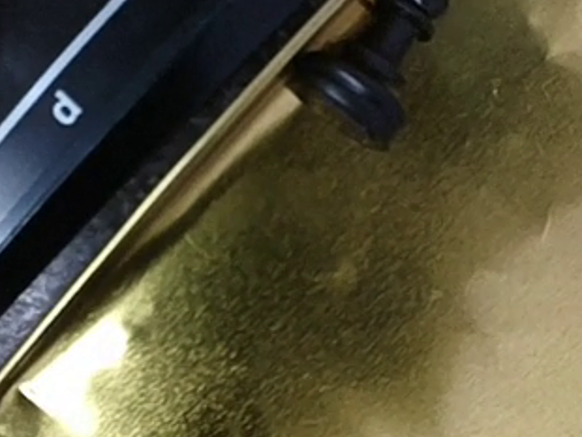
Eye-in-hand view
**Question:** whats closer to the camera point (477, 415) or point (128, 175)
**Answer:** Point (128, 175)

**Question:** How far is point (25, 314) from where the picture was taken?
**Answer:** Around 8.1 cm

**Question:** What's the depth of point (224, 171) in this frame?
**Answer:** Around 8.7 cm

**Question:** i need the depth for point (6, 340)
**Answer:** Around 8.4 cm

